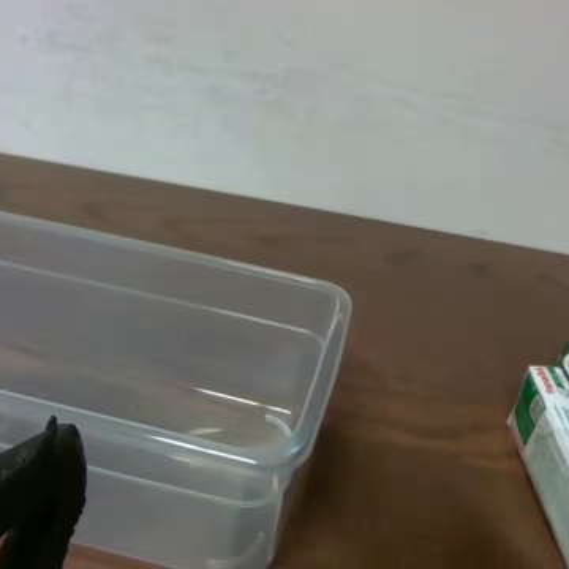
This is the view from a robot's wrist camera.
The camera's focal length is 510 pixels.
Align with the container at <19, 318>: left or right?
left
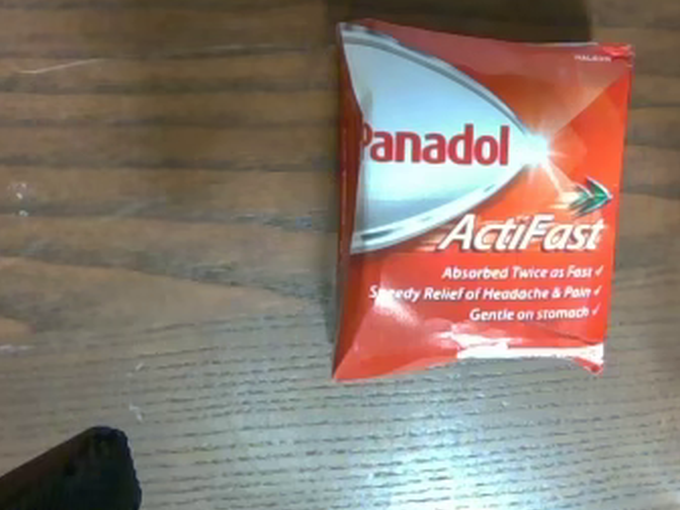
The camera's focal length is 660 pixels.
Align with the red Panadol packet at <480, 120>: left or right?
right
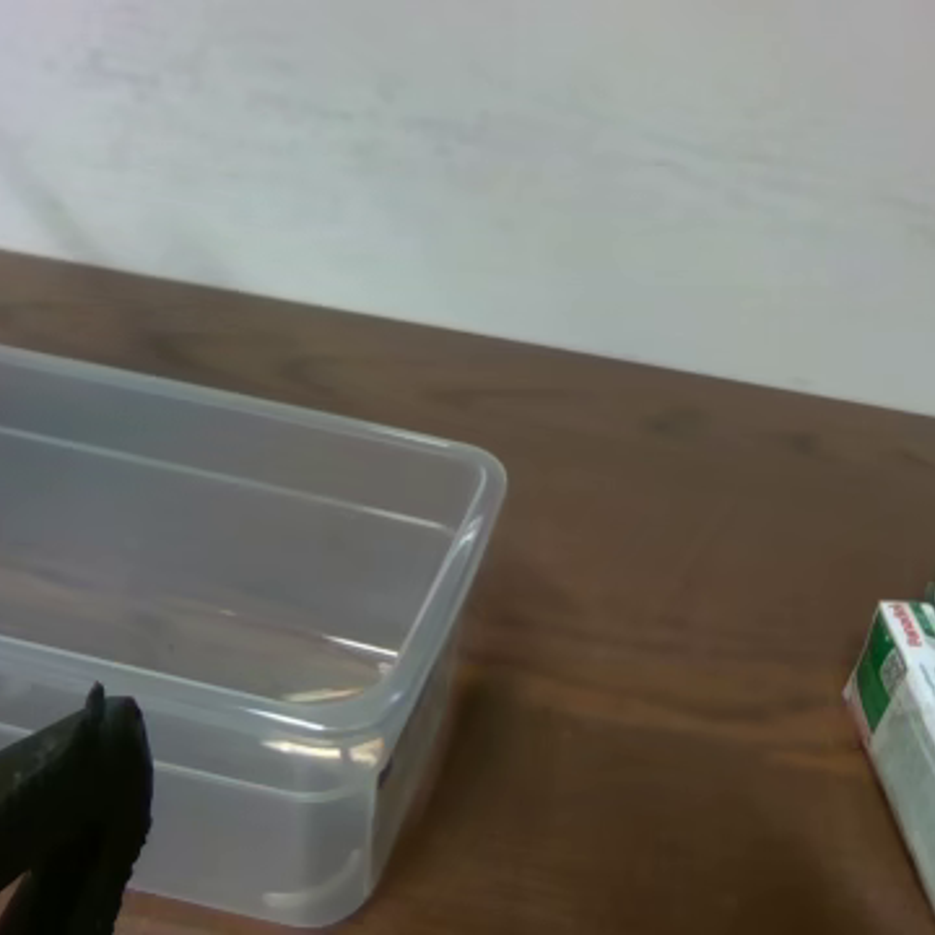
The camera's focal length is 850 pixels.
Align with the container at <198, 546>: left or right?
left
